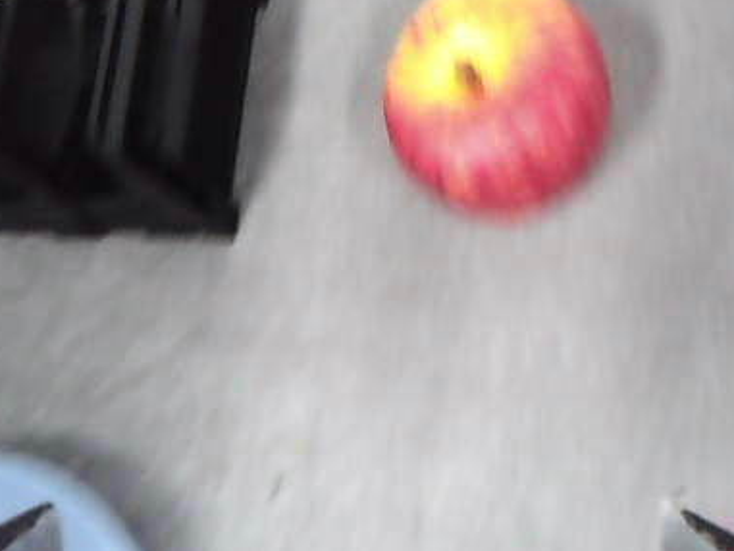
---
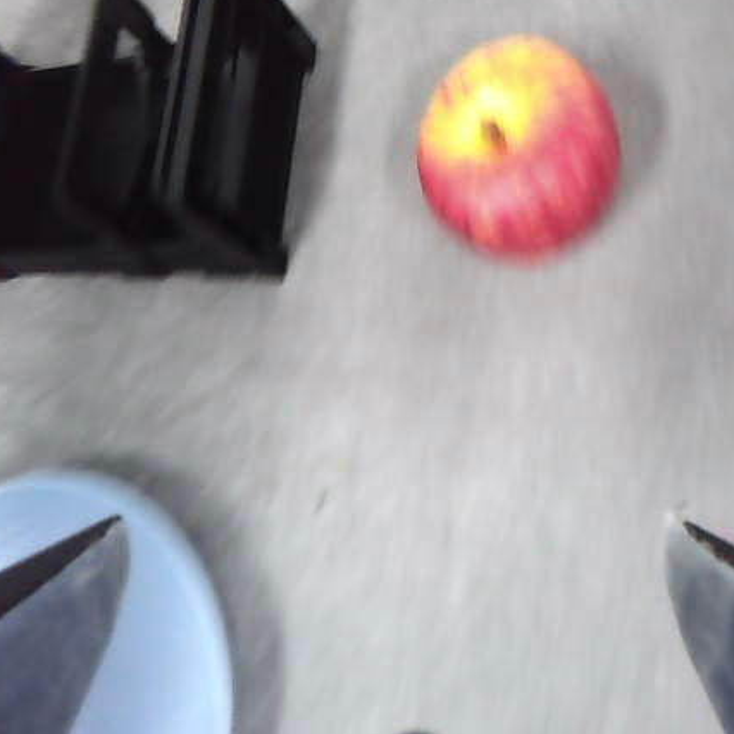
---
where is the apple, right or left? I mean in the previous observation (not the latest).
right
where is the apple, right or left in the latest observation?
right
